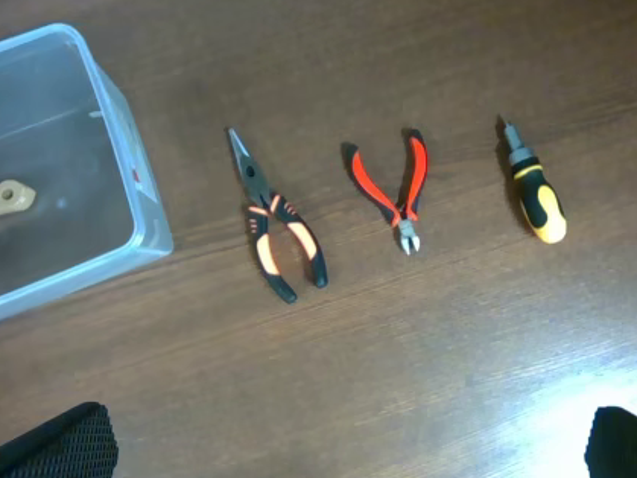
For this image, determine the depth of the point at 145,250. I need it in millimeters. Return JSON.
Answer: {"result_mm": 391}
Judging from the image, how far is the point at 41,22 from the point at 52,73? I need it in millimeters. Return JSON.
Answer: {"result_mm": 114}
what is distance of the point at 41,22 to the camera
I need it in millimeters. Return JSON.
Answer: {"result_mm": 502}
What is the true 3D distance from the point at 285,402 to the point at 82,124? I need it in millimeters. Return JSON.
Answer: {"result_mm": 321}
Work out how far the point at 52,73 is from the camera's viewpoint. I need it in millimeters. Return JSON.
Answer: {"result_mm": 429}
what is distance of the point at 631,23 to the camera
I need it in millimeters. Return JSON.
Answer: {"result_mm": 462}
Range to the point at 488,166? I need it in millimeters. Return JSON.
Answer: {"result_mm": 449}
